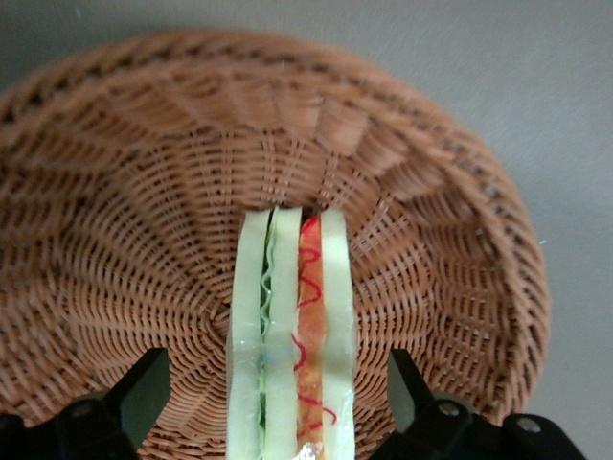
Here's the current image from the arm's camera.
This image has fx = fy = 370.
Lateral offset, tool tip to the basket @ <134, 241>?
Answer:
From here, 3.1in left.
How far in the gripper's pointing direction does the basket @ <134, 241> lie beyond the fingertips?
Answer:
Around 1.6in forward.
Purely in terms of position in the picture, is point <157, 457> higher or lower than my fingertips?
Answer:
In the picture, point <157, 457> appears lower than the fingertips.
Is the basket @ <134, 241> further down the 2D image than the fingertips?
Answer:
No.
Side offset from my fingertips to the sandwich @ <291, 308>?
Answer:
Roughly 0.2in right.
